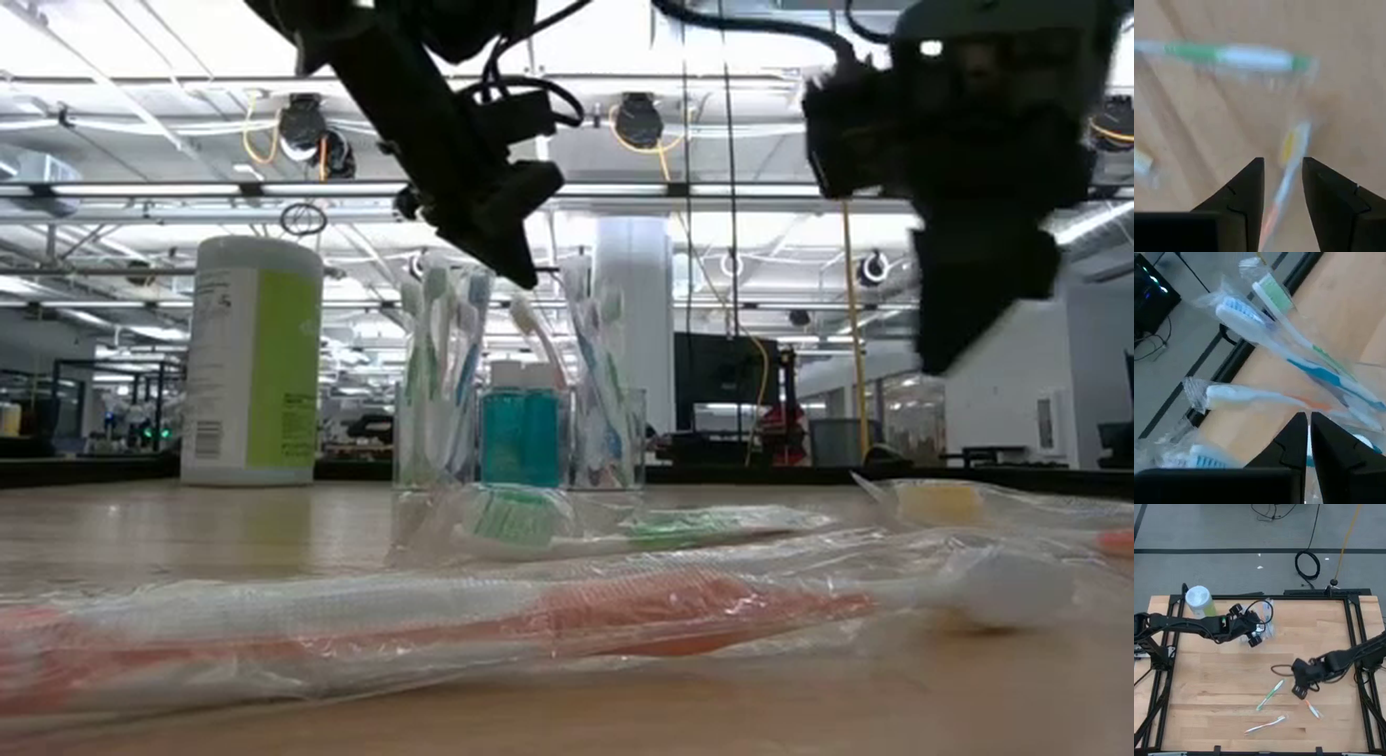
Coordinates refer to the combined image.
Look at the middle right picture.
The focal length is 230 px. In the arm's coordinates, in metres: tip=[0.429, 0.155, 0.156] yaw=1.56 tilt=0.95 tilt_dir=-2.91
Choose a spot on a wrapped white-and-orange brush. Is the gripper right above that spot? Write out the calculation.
Wrapped white-and-orange brush: at (1256, 397)
Spot straight below the gripper: (1343, 474)
Offset right in the image ~ -0.040 m
Offset up in the image ~ 0.031 m
Image right, in the arm's axes = (cos(yaw), sin(yaw)) = (cos(1.56), sin(1.56)) = (0.011, 1.000)
Image up, in the arm's axes = (-sin(yaw), cos(yaw)) = (-1.000, 0.011)
Move = offset right * image right + offset up * image up = -0.040 * (0.011, 1.000) + 0.031 * (-1.000, 0.011) = (-0.031, -0.040) m
Target = tip + move = (0.429, 0.155) + (-0.031, -0.040) = (0.398, 0.115) m
Length of the move = sqrt((-0.031)**2 + (-0.040)**2) = 0.051 m
Lined up (within 0.02 m)? 0.051 >= 0.02, so no
